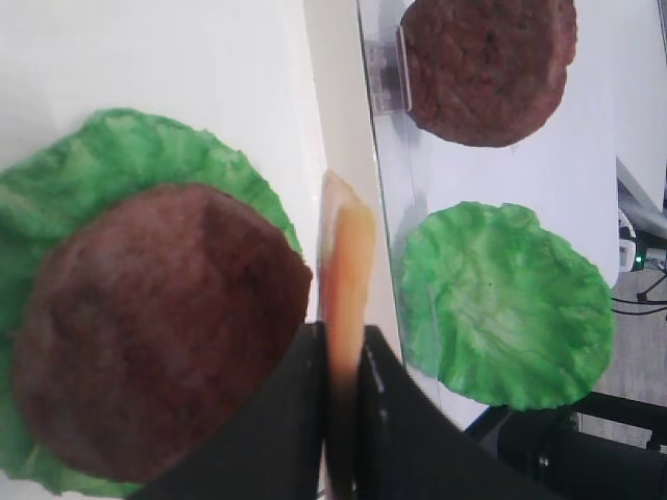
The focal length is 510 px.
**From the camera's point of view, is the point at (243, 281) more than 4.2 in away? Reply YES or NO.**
YES

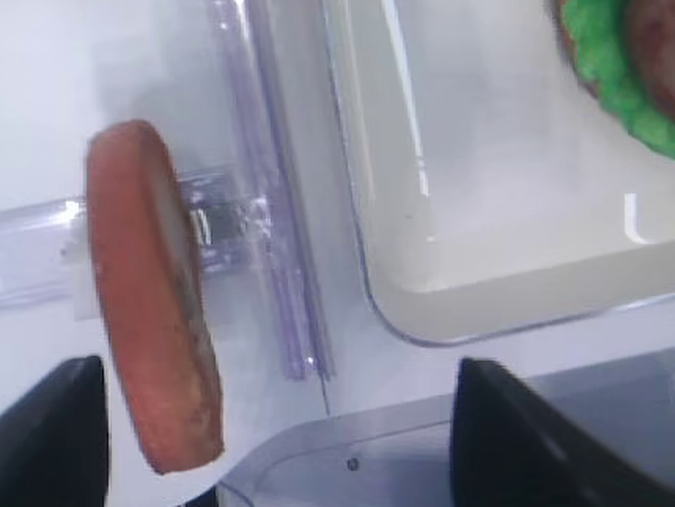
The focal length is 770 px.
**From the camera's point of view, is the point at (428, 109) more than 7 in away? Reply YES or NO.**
YES

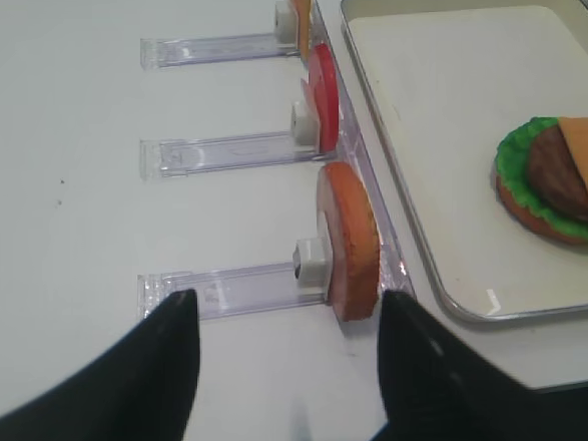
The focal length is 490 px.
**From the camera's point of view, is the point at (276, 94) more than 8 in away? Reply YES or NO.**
YES

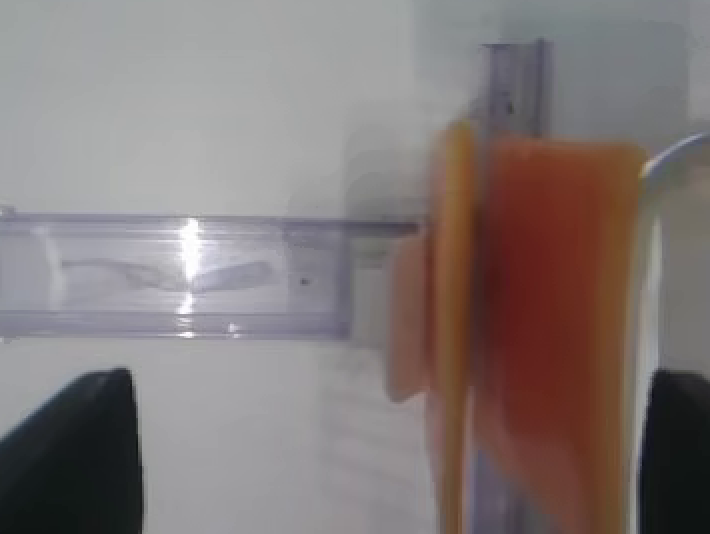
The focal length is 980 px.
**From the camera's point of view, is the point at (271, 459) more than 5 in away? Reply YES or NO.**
YES

